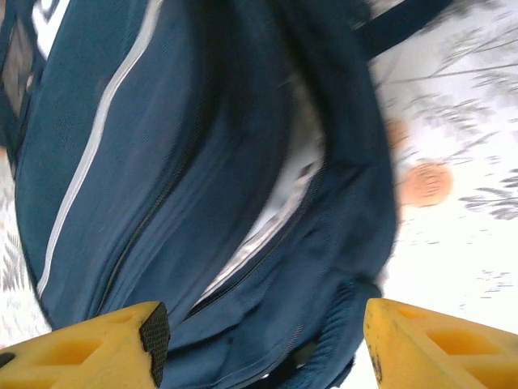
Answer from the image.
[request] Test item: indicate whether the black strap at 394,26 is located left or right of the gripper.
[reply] right
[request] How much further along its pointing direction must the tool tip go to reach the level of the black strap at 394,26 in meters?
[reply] 0.159m
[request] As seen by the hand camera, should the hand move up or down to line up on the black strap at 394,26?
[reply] up
